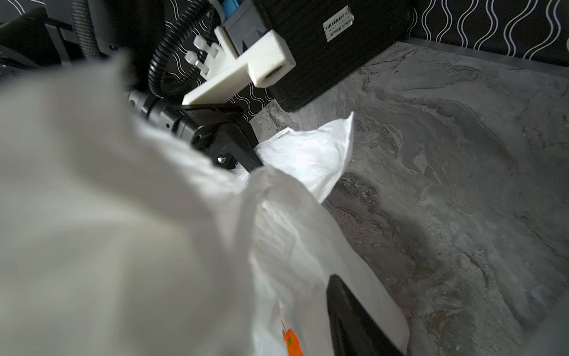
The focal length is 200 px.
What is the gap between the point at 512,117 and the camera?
0.312m

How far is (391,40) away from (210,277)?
630 mm

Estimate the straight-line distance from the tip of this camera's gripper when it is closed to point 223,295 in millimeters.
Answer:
37

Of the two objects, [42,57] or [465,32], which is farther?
[465,32]

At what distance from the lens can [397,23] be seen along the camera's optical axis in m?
0.474

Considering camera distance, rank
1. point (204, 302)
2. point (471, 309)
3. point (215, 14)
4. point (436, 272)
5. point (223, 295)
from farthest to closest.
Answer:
1. point (436, 272)
2. point (471, 309)
3. point (215, 14)
4. point (223, 295)
5. point (204, 302)

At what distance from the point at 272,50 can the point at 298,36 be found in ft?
1.225

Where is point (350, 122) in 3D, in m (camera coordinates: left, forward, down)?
(-0.041, 0.110, -0.027)

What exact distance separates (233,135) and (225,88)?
0.111ft

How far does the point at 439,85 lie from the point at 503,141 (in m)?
0.155

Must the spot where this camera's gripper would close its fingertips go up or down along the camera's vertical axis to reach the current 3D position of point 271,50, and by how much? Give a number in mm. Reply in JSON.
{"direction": "up", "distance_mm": 128}

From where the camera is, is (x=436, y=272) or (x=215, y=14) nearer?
(x=215, y=14)

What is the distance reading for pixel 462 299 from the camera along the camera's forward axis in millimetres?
248

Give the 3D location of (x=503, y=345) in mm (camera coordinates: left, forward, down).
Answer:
(-249, 217, 174)

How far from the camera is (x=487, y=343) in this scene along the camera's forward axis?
0.730 feet

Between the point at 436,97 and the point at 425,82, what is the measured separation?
5.0 cm

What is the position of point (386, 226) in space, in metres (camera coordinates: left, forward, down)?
(-0.182, 0.327, 0.080)

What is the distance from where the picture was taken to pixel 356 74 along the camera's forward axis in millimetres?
530

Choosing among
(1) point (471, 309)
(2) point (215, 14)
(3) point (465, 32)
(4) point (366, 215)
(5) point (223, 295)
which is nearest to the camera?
(5) point (223, 295)

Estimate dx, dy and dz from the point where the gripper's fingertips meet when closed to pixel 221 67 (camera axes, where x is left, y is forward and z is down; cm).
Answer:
(4.3, 5.8, -12.8)

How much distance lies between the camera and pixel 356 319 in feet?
0.218

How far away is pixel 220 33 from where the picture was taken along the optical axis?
0.468ft

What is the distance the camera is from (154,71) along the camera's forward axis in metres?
0.137

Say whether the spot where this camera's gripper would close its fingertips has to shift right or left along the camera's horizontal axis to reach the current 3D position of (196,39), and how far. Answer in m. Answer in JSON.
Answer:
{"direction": "left", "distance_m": 0.061}

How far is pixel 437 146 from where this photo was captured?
0.346m

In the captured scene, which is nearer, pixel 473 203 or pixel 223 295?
pixel 223 295

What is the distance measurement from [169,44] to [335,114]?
43.4 cm
